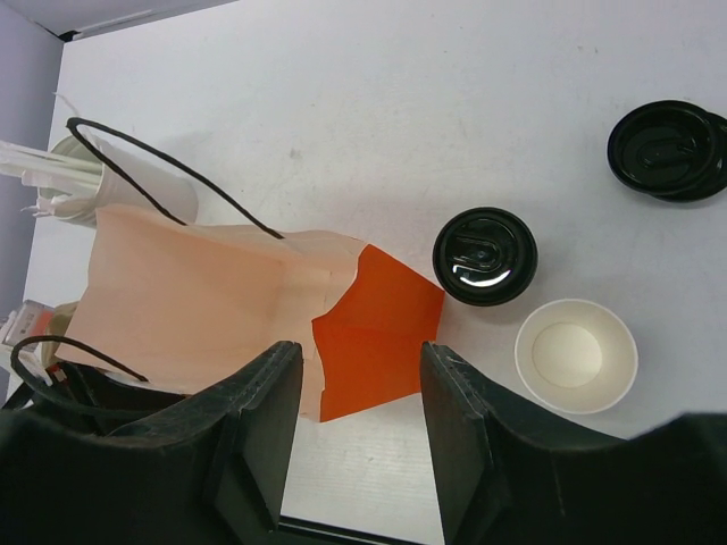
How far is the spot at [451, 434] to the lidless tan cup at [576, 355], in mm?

367 millimeters

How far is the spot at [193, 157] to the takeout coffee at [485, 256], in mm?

462 millimeters

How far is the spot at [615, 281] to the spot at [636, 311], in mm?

34 millimeters

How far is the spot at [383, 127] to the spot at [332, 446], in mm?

381 millimeters

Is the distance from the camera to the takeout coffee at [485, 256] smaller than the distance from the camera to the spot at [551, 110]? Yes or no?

yes

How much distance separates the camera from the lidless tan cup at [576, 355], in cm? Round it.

42 centimeters

